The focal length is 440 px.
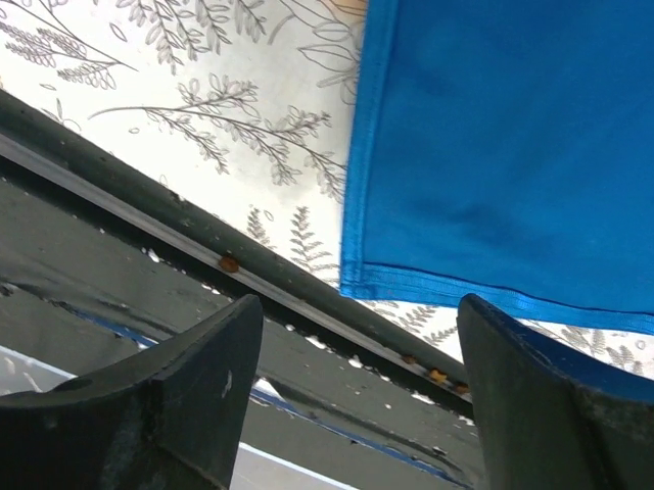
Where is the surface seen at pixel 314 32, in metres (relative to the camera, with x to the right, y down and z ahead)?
(-0.004, -0.066, 0.137)

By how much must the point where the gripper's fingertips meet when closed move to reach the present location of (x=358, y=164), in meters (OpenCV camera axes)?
(0.000, -0.049, 0.012)

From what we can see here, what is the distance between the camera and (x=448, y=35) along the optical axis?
0.428 ft

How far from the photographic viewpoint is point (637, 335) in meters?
0.198

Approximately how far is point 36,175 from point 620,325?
26.0cm

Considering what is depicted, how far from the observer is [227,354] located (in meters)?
0.116

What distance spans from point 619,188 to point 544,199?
2.7cm

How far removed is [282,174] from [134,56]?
62mm

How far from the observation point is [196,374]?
0.315 feet

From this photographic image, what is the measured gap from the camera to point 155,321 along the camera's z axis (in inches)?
9.23

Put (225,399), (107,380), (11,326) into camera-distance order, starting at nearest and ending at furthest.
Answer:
1. (107,380)
2. (225,399)
3. (11,326)

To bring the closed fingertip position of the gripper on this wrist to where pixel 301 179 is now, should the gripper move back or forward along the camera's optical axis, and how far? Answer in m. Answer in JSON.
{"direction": "forward", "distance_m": 0.022}

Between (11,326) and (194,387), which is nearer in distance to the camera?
(194,387)

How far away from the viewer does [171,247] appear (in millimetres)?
209

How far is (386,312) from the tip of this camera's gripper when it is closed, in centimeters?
6.5

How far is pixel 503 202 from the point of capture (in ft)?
0.531

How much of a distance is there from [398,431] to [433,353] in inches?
3.02

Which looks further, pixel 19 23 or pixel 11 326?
pixel 11 326

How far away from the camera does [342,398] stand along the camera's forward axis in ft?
0.849

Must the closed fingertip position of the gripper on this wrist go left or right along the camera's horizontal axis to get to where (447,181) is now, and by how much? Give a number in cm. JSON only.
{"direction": "right", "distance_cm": 3.3}

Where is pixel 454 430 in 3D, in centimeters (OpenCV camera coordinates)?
(7.9, 11.5, 26.6)

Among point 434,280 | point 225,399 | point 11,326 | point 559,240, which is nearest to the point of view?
point 225,399

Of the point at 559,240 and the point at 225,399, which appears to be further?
the point at 559,240

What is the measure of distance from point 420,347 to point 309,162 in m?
0.118

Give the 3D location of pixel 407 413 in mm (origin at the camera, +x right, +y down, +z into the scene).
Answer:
(48, 102, 261)

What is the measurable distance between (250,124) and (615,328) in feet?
0.596

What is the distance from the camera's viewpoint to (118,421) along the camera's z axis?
6.7 cm
